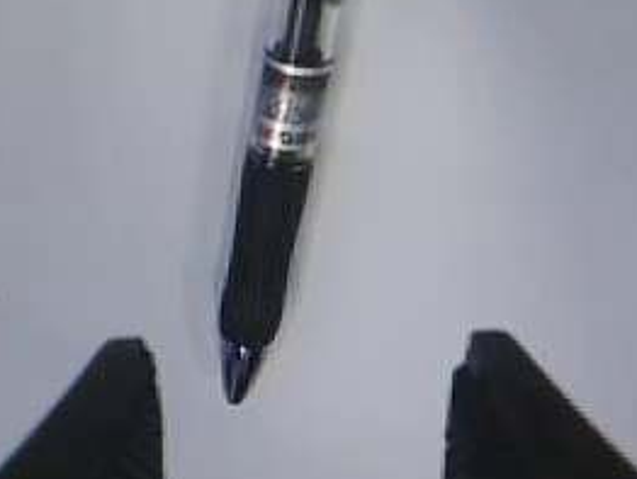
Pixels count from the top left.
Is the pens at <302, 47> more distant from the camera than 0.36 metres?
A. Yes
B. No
B
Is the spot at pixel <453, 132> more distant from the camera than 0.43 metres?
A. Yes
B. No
B
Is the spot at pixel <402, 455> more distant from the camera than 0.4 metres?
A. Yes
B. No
B
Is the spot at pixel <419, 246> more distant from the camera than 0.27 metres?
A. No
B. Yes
A
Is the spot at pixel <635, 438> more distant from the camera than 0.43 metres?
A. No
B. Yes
A
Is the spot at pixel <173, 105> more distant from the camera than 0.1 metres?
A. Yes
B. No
A
